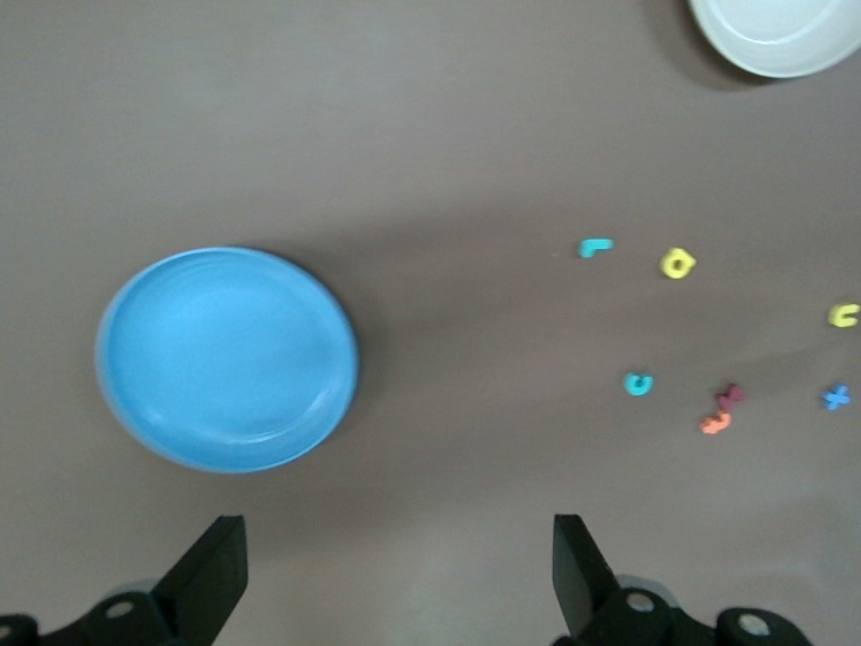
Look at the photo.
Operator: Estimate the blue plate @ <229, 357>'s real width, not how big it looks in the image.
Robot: Somewhere near 202 millimeters.
